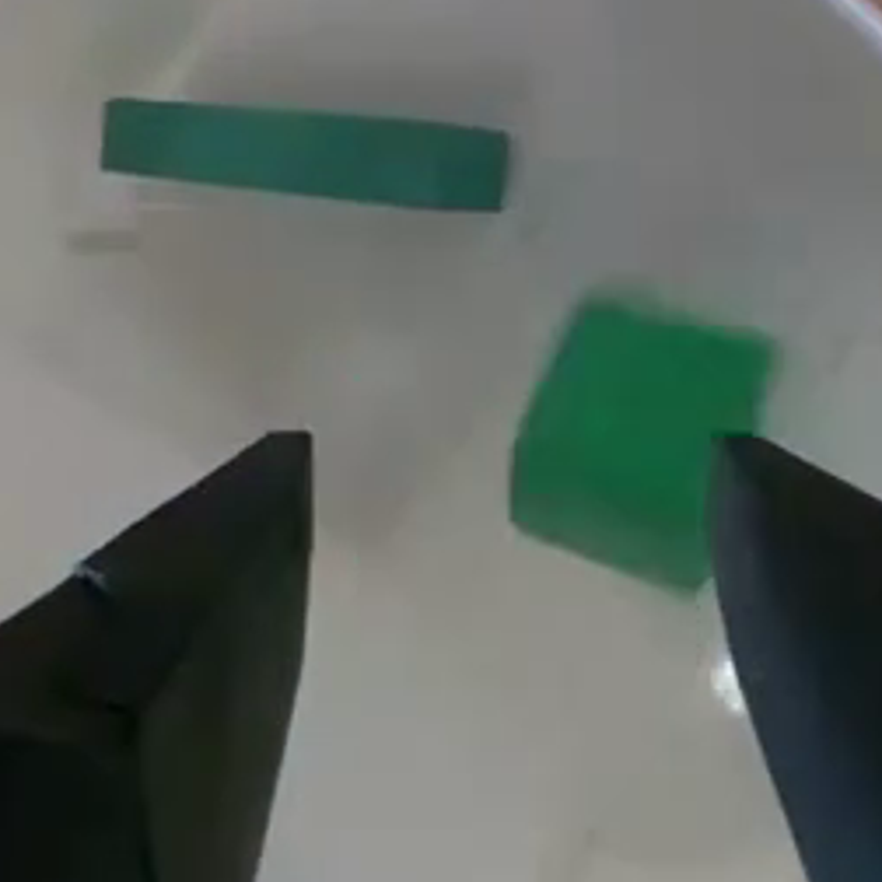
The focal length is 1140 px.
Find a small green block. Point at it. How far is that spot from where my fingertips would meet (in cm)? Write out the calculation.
Where the fingertips would meet: at (528, 491), depth ≈ 11.0 cm
Small green block: at (638, 442), depth ≈ 18.9 cm
Ahead = object depth - fingertip depth = 18.9 - 11.0 = 7.9 cm
Right of the fingertips ≈ 2.6 cm
Down from the fingertips ≈ 0.6 cm
Distance = √(ahead² + right² + down²) = √(7.9² + 2.6² + 0.6²) = 8.3 cm
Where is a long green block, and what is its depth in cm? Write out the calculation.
Position in the image: (306, 155)
Edges: (101, 136), (509, 172)
Span in pixels = √((509 - 101)² + (172 - 136)²) = 410 px
Physical span ≈ 7.5 cm
Distance = focal length · physical span / span in pixels = 1140 · 7.5 / 410 = 20.9 cm
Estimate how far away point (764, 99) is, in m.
0.179
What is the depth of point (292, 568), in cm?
8.8
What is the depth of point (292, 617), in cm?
9.1
